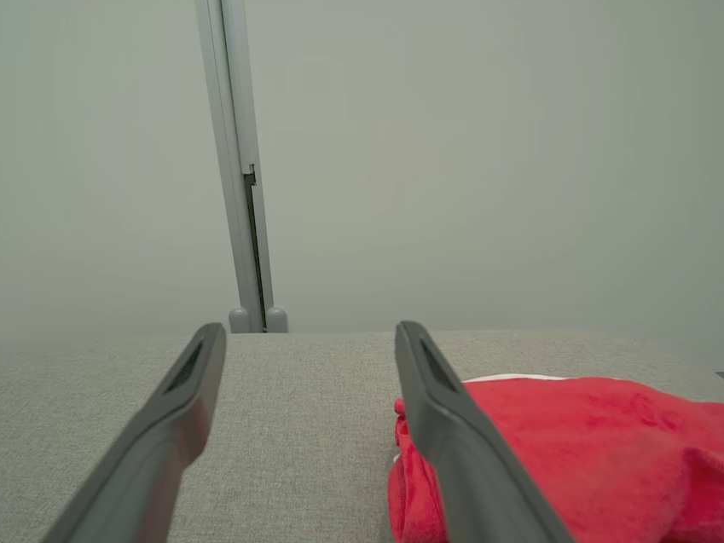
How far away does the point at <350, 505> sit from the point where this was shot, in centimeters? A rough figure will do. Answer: The point at <350, 505> sits about 25 cm away.
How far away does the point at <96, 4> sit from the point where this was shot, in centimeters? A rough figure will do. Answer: The point at <96, 4> sits about 64 cm away.
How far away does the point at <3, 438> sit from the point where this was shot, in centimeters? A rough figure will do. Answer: The point at <3, 438> sits about 28 cm away.
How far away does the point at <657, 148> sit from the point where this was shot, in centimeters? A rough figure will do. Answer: The point at <657, 148> sits about 75 cm away.
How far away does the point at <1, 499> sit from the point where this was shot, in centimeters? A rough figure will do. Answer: The point at <1, 499> sits about 23 cm away.
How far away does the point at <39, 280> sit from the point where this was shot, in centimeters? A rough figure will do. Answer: The point at <39, 280> sits about 76 cm away.
